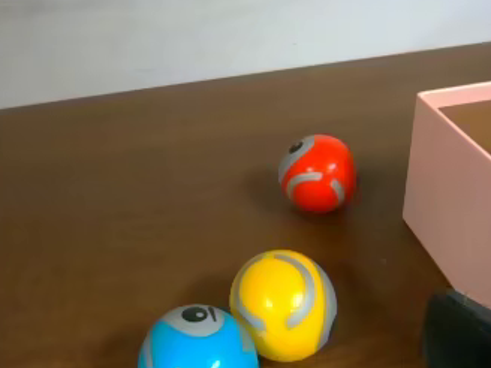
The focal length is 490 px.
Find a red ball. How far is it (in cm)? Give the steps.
Location: (316, 169)
Endpoints: (279, 173), (355, 173)
Apparent span = 355 − 279 = 76 px
True span ≈ 5.5 cm
Distance from the camera = focal length × true span ÷ apparent span = 490 × 5.5 ÷ 76 = 35.5 cm
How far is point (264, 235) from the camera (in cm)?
36.4
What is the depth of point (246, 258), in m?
0.347
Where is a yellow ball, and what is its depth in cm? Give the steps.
Location: (282, 301)
Endpoints: (256, 258), (316, 350)
Apparent span = √((316 − 256)² + (350 − 258)²) = 110 px
True span ≈ 5.6 cm
Distance from the camera = focal length × true span ÷ apparent span = 490 × 5.6 ÷ 110 = 24.9 cm
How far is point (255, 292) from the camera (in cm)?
25.2
